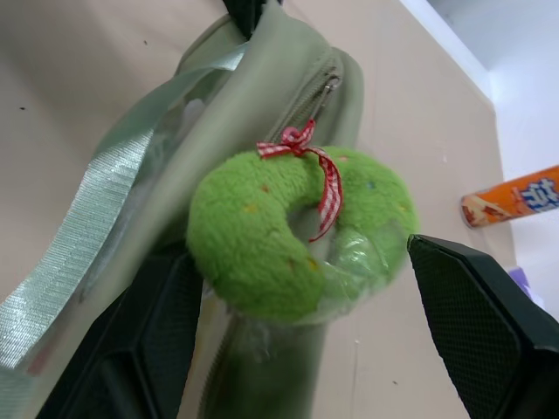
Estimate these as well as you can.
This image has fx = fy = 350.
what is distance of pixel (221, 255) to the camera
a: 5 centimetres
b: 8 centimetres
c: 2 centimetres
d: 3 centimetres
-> b
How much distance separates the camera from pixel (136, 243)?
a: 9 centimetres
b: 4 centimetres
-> a
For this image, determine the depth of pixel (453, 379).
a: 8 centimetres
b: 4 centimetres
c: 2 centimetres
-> a
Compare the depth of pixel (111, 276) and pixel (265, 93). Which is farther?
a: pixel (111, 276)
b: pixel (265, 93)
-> b
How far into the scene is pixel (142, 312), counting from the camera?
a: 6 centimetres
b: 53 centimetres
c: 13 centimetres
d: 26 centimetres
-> a
